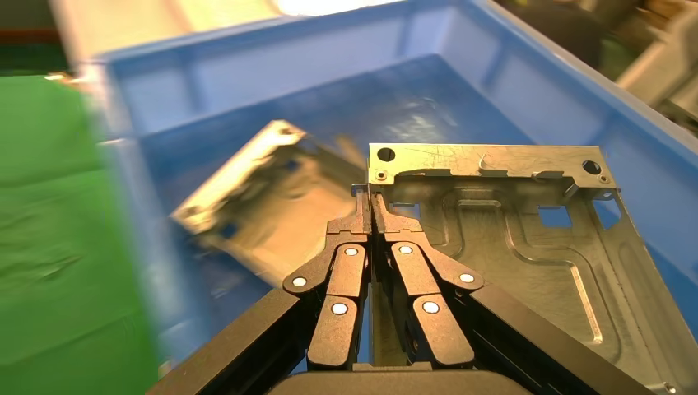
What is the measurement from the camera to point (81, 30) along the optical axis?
368 mm

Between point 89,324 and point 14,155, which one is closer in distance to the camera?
point 89,324

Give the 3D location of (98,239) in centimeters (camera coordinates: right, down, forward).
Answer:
(-36.8, 5.6, 51.8)

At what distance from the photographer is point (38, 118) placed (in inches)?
24.56

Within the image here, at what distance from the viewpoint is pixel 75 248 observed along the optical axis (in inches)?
19.72

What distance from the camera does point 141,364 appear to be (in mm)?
432

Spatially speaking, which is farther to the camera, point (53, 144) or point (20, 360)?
point (53, 144)

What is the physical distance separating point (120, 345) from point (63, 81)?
0.558 meters

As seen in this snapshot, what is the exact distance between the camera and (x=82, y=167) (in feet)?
1.928

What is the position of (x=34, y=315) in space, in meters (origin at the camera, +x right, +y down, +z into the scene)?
(-0.388, 0.140, 0.436)

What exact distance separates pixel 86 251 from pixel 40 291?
0.229 ft

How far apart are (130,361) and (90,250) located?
0.582 ft

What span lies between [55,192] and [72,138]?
0.124 meters

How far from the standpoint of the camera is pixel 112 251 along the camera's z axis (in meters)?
0.513

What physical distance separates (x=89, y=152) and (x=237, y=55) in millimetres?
466

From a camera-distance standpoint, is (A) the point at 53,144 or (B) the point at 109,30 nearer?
(B) the point at 109,30

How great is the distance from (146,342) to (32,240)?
0.736 feet

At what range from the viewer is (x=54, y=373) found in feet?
1.330

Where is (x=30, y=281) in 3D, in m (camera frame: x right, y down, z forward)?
(-0.413, 0.104, 0.458)

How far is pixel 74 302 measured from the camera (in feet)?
1.500

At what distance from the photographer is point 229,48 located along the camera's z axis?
0.295 m
